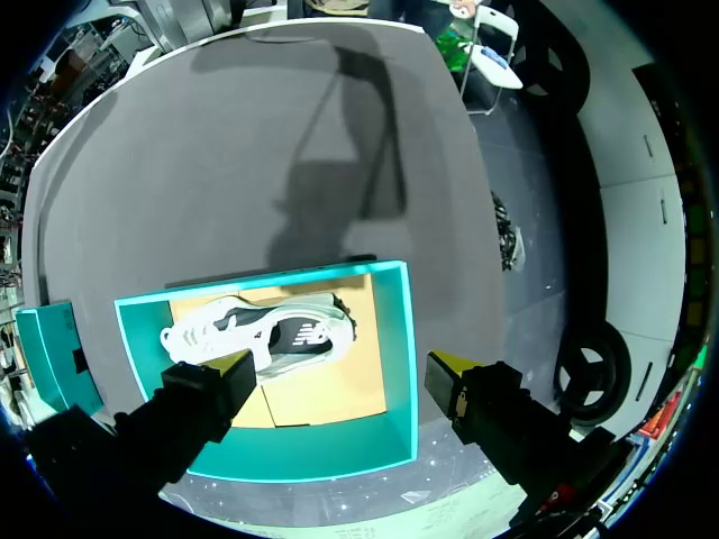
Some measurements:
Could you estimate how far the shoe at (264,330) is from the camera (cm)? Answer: About 25.2 cm.
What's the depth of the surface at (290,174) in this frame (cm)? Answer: About 35.7 cm.
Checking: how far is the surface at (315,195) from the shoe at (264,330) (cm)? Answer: About 22.2 cm.
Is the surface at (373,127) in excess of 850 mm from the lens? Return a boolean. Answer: False
